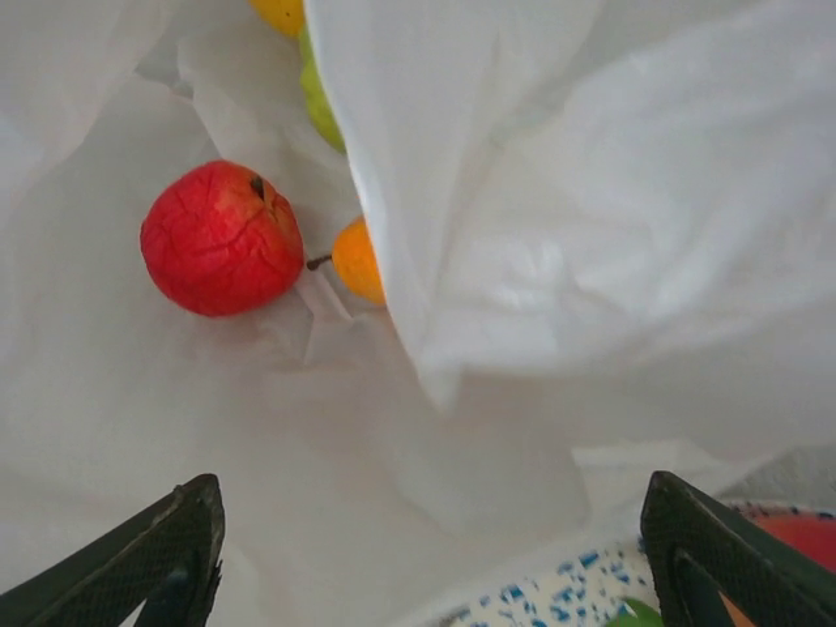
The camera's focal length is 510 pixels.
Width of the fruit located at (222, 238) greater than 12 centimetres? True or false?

false

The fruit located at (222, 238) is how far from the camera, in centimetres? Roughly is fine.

19

